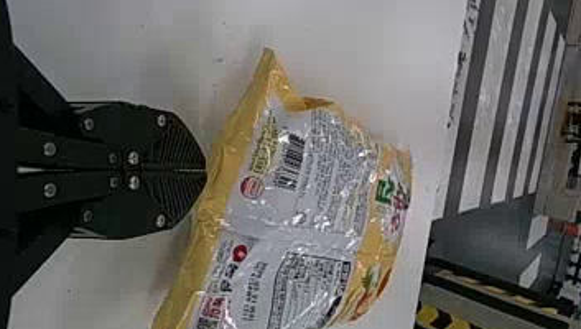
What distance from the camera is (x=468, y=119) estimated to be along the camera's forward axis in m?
2.609

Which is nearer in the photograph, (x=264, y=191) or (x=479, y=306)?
(x=264, y=191)

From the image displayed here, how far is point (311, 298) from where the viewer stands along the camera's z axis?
24.3cm

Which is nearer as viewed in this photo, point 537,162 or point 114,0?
point 114,0

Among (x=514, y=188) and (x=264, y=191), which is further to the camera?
(x=514, y=188)

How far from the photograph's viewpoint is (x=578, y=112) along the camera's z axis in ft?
17.501

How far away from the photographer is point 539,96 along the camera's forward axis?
421.0cm

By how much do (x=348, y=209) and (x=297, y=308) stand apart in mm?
74

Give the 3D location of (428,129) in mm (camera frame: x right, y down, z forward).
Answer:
(183, -47, 461)

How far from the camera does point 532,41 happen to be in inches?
140.41

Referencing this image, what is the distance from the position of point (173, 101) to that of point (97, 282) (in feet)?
0.359

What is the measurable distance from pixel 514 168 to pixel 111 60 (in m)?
4.584

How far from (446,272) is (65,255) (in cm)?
289.7

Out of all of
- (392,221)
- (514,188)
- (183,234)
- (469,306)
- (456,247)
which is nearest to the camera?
(183,234)

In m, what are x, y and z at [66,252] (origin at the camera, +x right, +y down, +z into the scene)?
(-0.113, 0.045, 0.188)

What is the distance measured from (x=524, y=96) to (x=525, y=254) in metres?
3.113

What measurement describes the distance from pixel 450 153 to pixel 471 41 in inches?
31.30

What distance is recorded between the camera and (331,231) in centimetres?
24.1

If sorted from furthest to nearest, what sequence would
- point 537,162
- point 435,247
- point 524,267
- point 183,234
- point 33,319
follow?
point 524,267 > point 537,162 > point 435,247 > point 183,234 > point 33,319

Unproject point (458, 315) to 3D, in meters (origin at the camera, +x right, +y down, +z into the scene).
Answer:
(1.000, 0.898, 2.042)

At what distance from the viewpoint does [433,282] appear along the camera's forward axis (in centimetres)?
208.5

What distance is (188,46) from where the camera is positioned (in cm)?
21.8

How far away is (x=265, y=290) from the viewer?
21.8cm
